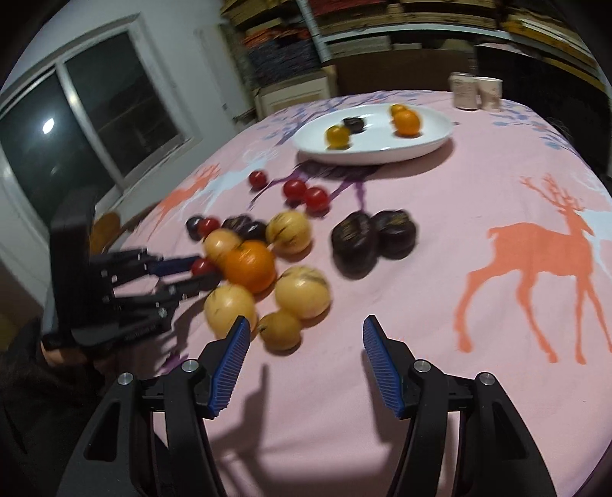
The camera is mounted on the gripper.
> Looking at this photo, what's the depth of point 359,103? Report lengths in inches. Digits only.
20.9
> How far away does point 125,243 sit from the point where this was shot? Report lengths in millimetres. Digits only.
384
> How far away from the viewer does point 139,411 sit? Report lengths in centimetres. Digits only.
5.1
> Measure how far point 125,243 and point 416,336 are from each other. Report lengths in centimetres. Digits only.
52.3
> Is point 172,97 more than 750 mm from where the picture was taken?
yes
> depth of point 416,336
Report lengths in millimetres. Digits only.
132
